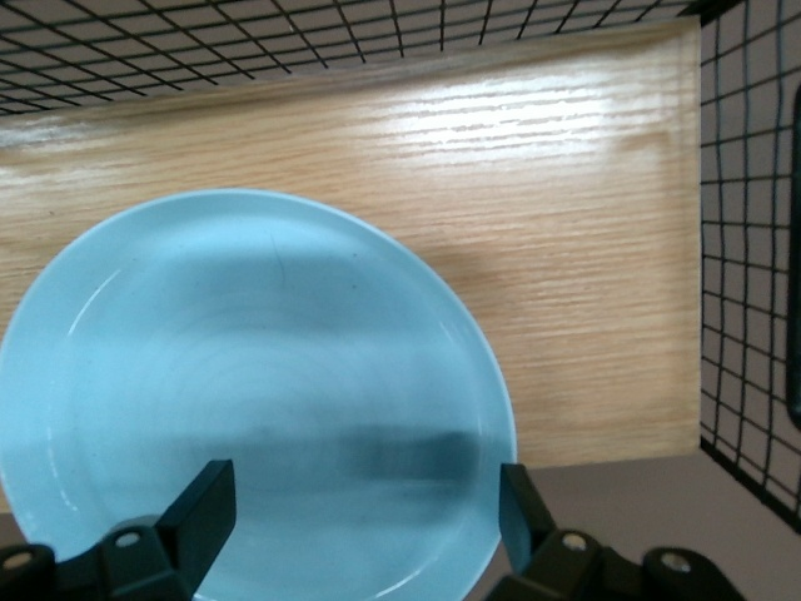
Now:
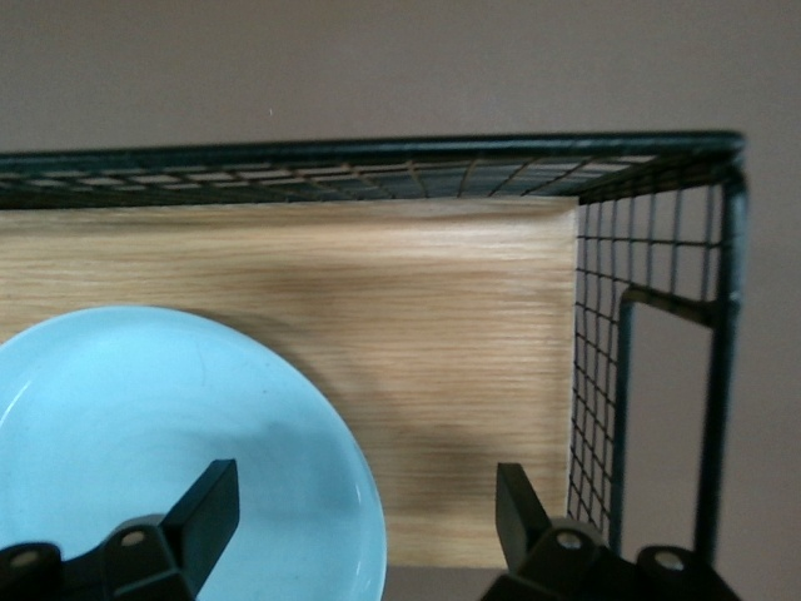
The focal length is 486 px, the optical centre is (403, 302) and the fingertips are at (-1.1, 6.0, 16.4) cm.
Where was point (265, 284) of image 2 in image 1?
[344, 163]
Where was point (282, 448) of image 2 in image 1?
[382, 359]
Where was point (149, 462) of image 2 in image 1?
[231, 385]
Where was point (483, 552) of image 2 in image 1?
[610, 444]
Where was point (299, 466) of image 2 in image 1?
[404, 383]
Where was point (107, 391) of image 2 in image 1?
[175, 307]
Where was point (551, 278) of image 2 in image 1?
[672, 117]
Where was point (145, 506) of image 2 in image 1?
[232, 435]
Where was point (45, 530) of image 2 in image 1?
[125, 472]
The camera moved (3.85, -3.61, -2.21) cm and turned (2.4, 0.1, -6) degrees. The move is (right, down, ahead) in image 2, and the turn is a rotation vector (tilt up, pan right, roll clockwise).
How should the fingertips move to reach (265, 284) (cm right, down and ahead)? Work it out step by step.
Match in image 1: (344, 163)
Lens distortion: small
With the camera's turn undone = (344, 163) rotated by (-2.4, -0.1, 6) degrees = (357, 179)
Parallax in y = 179 − 284 = -105 px
Pixels from centre = 179 − 302 = -123 px
Depth = (focal length × move down − pixels from centre × move ahead) / parallax = (486 × (-3.61) − (-123) × (-2.21)) / (-105) = (-1754.46 − 271.83) / (-105) = -2026.29 / (-105) = 19.3 cm
Right of the camera = (x − centre x) × depth / focal length = (265 − 403) × 19.3 / 486 = -5.5 cm
Down from the camera = (y − centre y) × depth / focal length = (284 − 302) × 19.3 / 486 = -0.7 cm
Offset = (right, down, depth) − fingertips = (-5.5, -0.7, 19.3) − (-1.1, 6.0, 16.4) = (-4.4, -6.7, 2.9) cm
If I closed now, would that point be between the fingertips? no
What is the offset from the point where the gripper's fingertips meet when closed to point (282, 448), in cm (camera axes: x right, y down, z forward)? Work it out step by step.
Match in image 1: (382, 359)
Lens distortion: small
With the camera's turn undone = (382, 359) rotated by (-2.4, -0.1, 6) degrees = (374, 377)
Parallax in x = 374 − 282 = 92 px
Pixels from centre = 374 − 403 = -29 px
Depth = (focal length × move right − pixels from centre × move ahead) / parallax = (486 × 3.85 − (-29) × (-2.21)) / 92 = (1871.1 − 64.09) / 92 = 1807.01 / 92 = 19.6 cm
Right of the camera = (x − centre x) × depth / focal length = (282 − 403) × 19.6 / 486 = -4.9 cm
Down from the camera = (y − centre y) × depth / focal length = (448 − 302) × 19.6 / 486 = 5.9 cm
Offset = (right, down, depth) − fingertips = (-4.9, 5.9, 19.6) − (-1.1, 6.0, 16.4) = (-3.8, -0.1, 3.2) cm
If I closed now, would that point be between the fingertips? no
